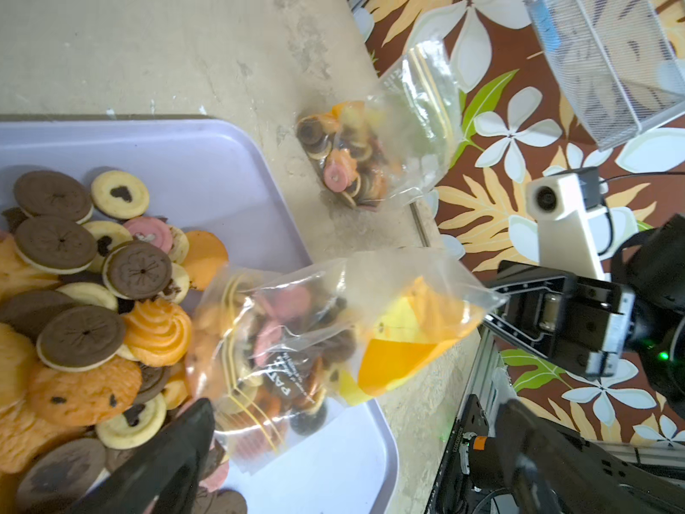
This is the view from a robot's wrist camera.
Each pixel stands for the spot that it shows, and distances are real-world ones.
Straight-line distance, the point at column 219, row 285 to the point at column 260, row 336: 43 mm.
Along the camera's viewing axis, the point at column 681, row 435 is 501 mm out.
In this image, the depth of the point at column 403, row 415 is roughly 363 mm.
From where the picture was taken, the point at column 489, row 56 is about 506 mm away.
Relative to the camera, the point at column 219, row 285 sits at a depth of 198 mm.
The straight-line distance between the point at column 120, row 250 and the point at column 489, row 56 is 618 mm.
